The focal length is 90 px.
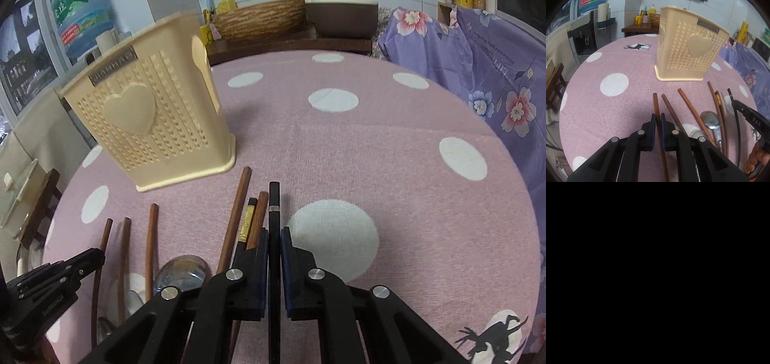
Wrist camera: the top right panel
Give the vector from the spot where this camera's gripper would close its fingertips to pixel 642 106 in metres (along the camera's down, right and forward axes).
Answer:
(-0.012, -0.028, 0.019)

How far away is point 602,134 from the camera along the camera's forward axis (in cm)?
10.6

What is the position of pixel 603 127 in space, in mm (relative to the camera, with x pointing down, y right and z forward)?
(56, -92, 115)

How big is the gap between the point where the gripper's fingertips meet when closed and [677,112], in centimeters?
4.1

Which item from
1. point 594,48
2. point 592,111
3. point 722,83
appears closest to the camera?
point 592,111

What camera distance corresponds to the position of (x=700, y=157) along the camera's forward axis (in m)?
0.05

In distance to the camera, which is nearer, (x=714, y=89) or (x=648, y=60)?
(x=714, y=89)

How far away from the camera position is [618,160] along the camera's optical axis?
51 millimetres

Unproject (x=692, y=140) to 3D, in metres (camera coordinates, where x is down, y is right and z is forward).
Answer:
(0.046, 0.034, 0.072)

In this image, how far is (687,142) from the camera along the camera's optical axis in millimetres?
62

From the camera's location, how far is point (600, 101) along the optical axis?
0.14 metres

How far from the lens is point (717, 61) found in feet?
1.09

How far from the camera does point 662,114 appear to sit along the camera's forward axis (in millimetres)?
117

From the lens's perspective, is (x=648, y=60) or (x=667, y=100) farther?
(x=648, y=60)

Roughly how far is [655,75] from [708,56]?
0.13m

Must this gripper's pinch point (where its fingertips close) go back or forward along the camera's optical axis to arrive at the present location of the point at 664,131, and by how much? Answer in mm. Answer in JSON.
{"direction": "back", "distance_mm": 47}

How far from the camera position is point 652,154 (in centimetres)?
10.3

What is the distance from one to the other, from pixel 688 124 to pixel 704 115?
1.52 inches

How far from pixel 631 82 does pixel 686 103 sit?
0.401 ft

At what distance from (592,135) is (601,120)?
0.107 feet

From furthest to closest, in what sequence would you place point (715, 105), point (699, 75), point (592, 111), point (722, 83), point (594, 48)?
1. point (594, 48)
2. point (722, 83)
3. point (699, 75)
4. point (715, 105)
5. point (592, 111)

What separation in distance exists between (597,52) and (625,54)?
0.14 metres

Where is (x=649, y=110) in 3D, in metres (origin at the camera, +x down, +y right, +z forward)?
(0.028, -0.015, 0.147)

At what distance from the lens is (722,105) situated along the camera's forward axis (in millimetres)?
166

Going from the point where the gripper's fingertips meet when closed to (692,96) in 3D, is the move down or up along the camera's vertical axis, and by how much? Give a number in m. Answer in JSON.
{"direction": "up", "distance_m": 0.028}

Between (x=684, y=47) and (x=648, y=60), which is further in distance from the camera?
(x=648, y=60)

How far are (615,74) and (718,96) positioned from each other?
0.27 meters
